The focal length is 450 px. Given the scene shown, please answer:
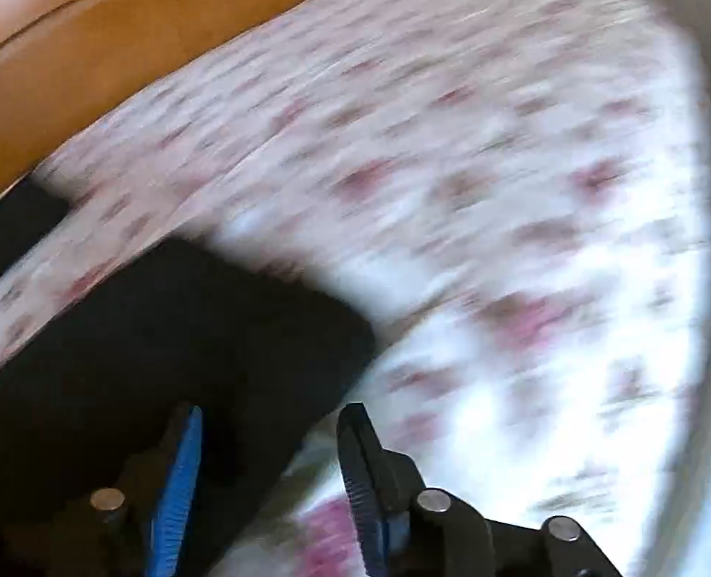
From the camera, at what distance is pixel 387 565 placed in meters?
0.068

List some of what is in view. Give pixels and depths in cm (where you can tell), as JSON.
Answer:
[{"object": "pants", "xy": [154, 328]}, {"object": "sheet", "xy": [488, 197], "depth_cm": 21.4}]

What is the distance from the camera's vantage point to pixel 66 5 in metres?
0.376

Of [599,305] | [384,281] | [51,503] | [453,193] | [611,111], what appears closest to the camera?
[51,503]

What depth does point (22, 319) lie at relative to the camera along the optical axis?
0.213 metres

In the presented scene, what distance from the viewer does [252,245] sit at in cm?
22.0

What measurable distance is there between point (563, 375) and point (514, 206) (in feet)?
0.306

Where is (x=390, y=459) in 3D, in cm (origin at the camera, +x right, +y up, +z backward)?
(0.9, -3.7, -9.3)

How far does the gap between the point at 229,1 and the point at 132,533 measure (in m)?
0.699

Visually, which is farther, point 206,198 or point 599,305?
point 206,198

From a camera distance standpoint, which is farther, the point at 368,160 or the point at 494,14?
the point at 494,14

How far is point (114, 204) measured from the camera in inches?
11.39

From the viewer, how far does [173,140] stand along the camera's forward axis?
34.6 cm

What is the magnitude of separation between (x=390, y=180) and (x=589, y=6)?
0.408 meters

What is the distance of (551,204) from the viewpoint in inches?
7.98

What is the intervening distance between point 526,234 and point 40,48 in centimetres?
54.2

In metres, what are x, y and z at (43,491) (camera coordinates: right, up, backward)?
(-0.103, -0.071, -0.114)

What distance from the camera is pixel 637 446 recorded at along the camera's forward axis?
0.117 meters
